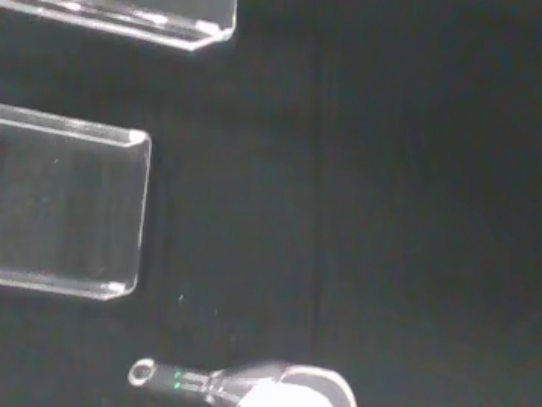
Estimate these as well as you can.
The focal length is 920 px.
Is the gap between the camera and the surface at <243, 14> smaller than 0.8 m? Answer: yes
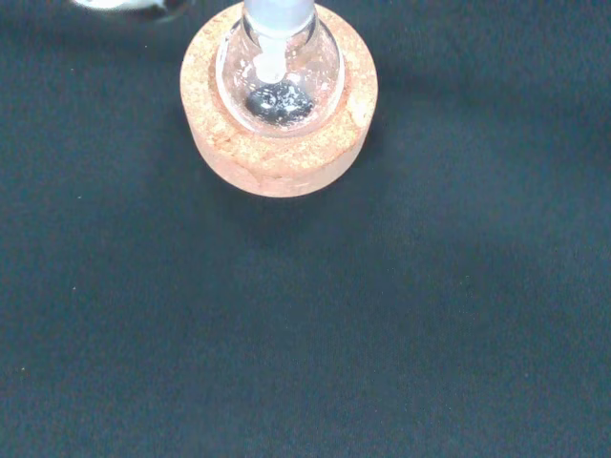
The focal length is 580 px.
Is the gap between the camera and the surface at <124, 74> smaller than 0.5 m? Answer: yes
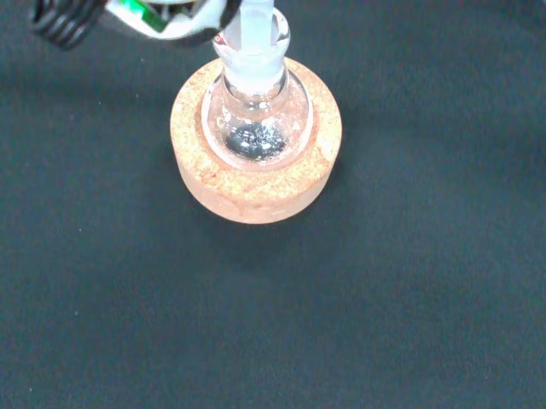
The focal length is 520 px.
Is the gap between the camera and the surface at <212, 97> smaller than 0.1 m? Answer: no
